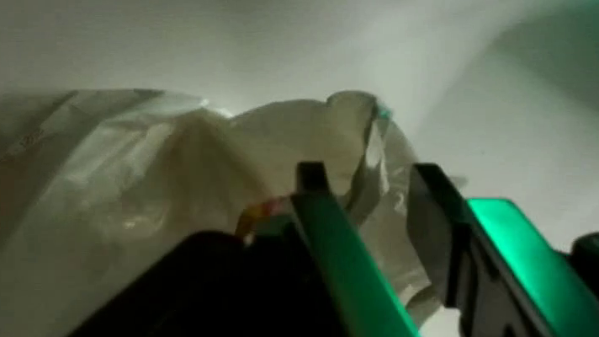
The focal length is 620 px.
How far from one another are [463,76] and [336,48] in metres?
0.085

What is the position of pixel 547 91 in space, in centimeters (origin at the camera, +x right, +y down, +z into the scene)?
(15.9, -5.0, 40.6)

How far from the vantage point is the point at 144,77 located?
33.9 centimetres

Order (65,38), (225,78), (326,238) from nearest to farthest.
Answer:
(326,238) → (65,38) → (225,78)

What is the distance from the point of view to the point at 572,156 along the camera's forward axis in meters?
0.424

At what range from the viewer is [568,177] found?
1.402 feet

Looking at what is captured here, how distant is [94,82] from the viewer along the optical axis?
334 millimetres

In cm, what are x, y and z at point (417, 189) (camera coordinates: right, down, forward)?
(3.2, 0.6, 17.1)

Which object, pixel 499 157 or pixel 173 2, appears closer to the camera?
pixel 173 2

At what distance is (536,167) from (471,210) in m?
0.299

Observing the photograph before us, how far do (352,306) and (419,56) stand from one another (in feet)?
0.994

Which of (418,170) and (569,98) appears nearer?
(418,170)

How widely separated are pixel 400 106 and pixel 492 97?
0.203 feet

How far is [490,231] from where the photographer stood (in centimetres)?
13.3

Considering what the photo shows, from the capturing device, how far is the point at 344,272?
10.3 centimetres

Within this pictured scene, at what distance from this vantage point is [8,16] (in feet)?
1.029

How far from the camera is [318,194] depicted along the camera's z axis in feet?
0.459

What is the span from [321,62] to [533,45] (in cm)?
13.9

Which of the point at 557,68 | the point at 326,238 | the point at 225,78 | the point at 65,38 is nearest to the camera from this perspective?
the point at 326,238

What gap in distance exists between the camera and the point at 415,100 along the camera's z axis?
384 mm

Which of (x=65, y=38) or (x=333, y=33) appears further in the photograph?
(x=333, y=33)

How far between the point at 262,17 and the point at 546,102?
7.69 inches

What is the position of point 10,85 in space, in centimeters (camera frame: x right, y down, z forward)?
(-15.7, -4.5, 32.5)
